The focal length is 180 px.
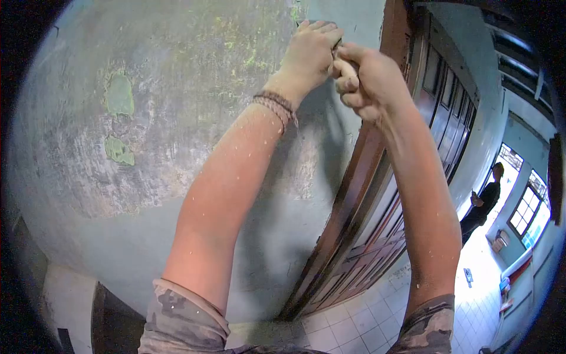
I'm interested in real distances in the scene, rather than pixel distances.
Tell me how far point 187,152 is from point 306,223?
1.224ft

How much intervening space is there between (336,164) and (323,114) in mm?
131

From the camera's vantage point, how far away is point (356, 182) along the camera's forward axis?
46.5cm

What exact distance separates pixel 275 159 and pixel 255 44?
230 mm

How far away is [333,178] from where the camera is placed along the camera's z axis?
1.463ft

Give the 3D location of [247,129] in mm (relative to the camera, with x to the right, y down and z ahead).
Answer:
(-40, -54, 189)

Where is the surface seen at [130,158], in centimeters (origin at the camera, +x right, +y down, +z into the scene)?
(-30.6, -4.2, 26.2)

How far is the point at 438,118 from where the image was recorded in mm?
393

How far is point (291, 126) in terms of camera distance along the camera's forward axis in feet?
1.130

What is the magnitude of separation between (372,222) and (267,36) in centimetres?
59.4

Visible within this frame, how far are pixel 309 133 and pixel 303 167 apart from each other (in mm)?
80

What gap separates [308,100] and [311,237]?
0.416 m

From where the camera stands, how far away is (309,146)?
1.239ft

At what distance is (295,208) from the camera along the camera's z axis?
47.0cm

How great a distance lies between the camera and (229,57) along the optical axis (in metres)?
0.241

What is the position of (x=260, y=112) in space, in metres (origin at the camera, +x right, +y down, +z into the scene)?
(-0.026, -0.074, 0.191)

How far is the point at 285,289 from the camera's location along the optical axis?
0.751m

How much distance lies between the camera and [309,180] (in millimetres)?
429
